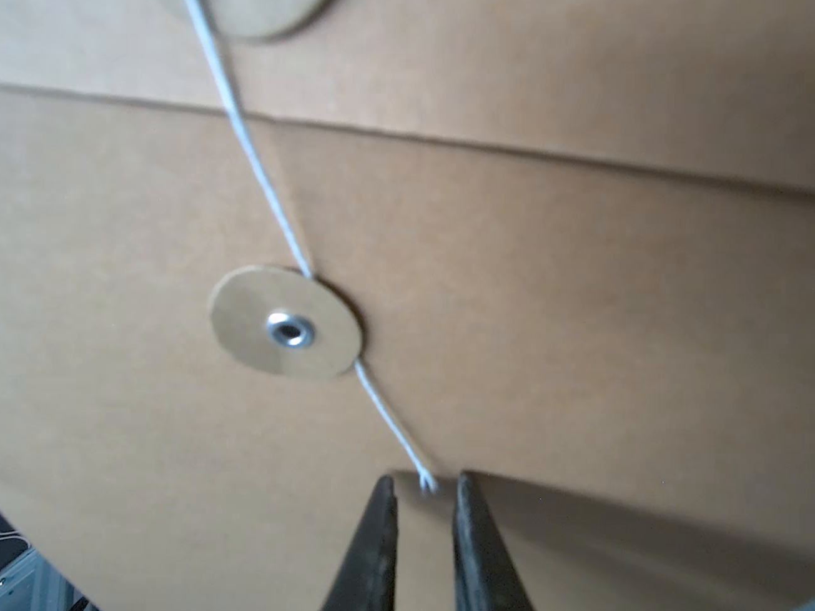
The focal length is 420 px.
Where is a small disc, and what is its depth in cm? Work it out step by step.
Position in the image: (285, 327)
Edges: (210, 307), (362, 338)
Size in pixels = √((362 - 210)² + (338 - 307)²) = 155 px
Actual size ≈ 2.9 cm
Distance from the camera = focal length · actual size / size in pixels = 420 · 2.9 / 155 = 7.9 cm
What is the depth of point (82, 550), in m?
0.157
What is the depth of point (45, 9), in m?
0.056
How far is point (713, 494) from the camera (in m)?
0.086
